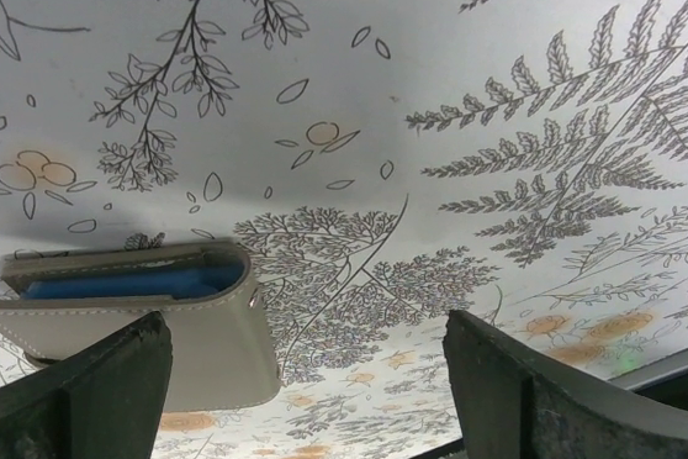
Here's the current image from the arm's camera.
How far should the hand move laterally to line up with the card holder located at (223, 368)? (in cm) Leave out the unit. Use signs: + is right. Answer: -3.2
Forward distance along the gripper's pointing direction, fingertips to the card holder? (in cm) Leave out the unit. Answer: 1.0
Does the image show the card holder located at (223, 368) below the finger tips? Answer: yes
